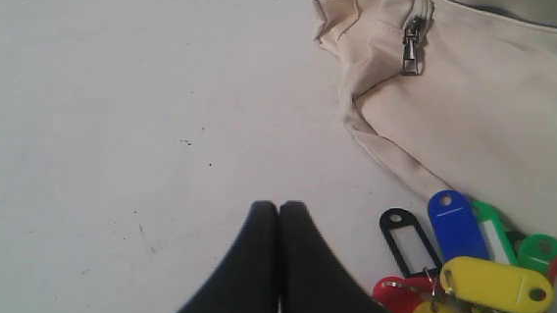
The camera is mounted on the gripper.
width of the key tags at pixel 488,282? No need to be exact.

Looks like 2 centimetres.

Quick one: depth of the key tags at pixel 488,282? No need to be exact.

22 centimetres or so.

